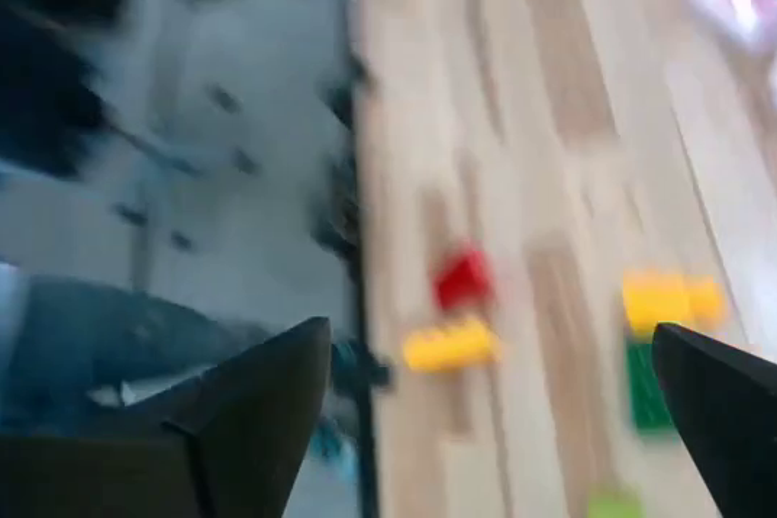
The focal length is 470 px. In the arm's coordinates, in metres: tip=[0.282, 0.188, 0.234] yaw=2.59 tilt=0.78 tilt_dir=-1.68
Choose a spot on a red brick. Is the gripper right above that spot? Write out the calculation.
Red brick: at (461, 274)
Where the gripper would land: (606, 393)
Error right in the picture ≈ -0.100 m
Error up in the picture ≈ 0.091 m
Picture right, in the arm's axes = (cos(yaw), sin(yaw)) = (cos(2.59), sin(2.59)) = (-0.852, 0.524)
Picture up, in the arm's axes = (-sin(yaw), cos(yaw)) = (-0.524, -0.852)
Move = error right × picture right + error up × picture up = -0.100 × (-0.852, 0.524) + 0.091 × (-0.524, -0.852) = (0.038, -0.130) m
Goal = tip + move = (0.282, 0.188) + (0.038, -0.130) = (0.320, 0.058) m
Length of the move = √(0.038² + (-0.130)²) = 0.135 m
Lined up (within 0.02 m)? 0.135 ≥ 0.02, so no
